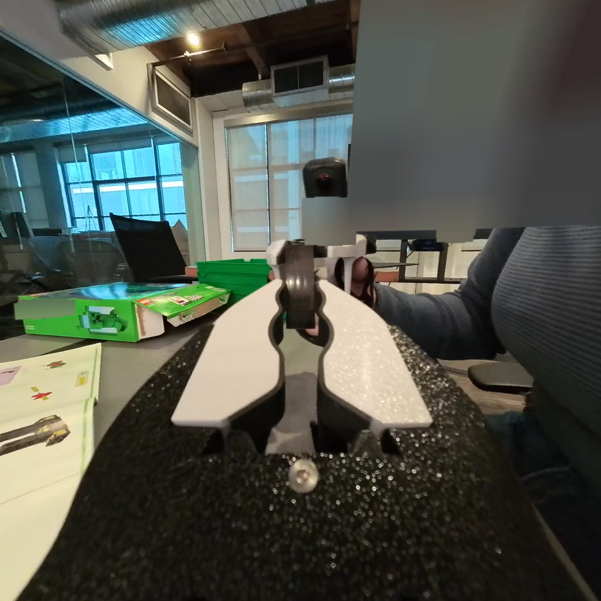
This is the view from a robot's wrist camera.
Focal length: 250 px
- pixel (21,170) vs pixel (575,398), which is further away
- Pixel (21,170).
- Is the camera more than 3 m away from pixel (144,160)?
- Yes.
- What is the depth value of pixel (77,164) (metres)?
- 4.26 m.
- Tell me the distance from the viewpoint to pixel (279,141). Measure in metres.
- 4.08 m.
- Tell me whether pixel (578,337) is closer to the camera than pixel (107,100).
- Yes.
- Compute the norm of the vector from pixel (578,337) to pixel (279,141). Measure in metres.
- 4.73 m.
